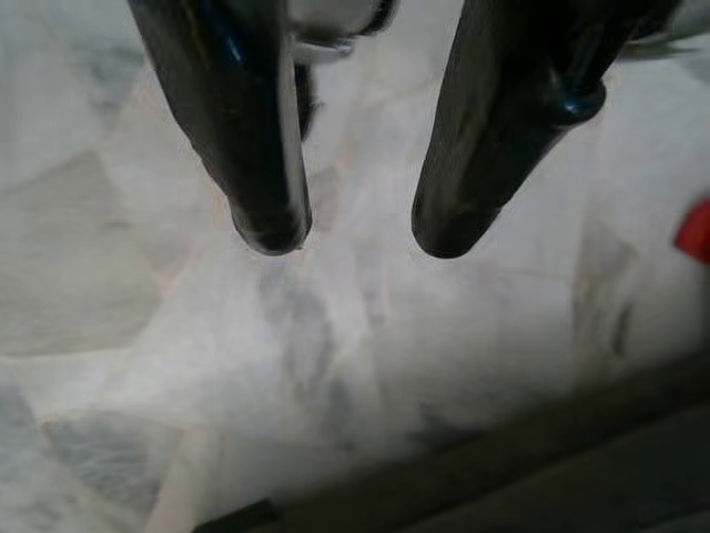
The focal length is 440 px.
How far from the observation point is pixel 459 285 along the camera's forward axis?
2.372 ft

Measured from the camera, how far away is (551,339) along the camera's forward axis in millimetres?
775

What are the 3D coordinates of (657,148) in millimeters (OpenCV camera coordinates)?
(541, -214, 787)

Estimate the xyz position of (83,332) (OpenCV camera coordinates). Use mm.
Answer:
(-375, 90, 595)

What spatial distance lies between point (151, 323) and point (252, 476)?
0.290 metres

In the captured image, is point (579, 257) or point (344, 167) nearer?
point (344, 167)

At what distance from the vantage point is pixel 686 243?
78.6cm

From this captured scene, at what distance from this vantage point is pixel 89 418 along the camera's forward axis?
607mm

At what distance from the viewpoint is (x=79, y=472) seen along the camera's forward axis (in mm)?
611

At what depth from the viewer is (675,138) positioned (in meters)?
0.791

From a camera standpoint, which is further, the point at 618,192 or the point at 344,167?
the point at 618,192

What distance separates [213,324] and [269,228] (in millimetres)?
584

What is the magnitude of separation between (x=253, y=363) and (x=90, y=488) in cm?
28.2

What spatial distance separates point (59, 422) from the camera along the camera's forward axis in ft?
1.970

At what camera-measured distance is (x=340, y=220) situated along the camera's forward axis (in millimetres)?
648

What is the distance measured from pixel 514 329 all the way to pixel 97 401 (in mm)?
658

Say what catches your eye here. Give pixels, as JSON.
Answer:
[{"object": "sofa", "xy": [533, 476]}]
